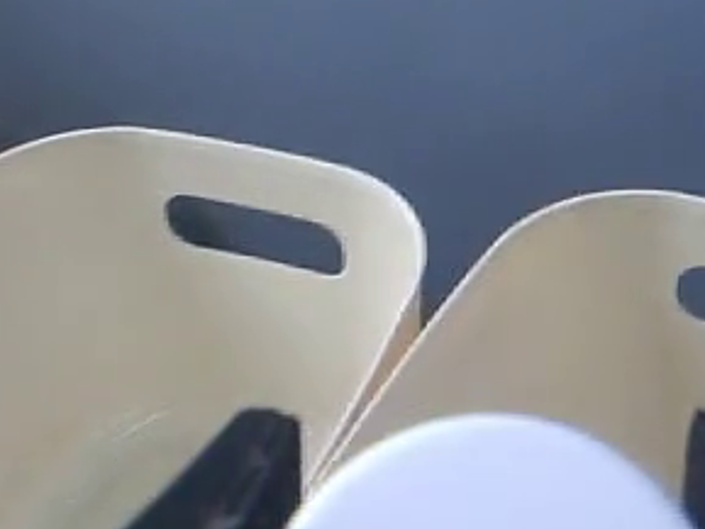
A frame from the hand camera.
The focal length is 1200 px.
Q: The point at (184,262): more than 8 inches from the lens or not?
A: Yes
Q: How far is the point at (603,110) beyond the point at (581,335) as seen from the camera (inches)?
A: 12.9 inches
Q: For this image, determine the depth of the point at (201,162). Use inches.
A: 17.7 inches
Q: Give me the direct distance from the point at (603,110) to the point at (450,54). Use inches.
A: 4.2 inches
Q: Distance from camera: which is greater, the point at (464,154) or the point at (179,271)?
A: The point at (464,154)
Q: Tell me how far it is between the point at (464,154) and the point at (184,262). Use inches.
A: 14.9 inches
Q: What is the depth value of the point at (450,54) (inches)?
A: 30.5 inches
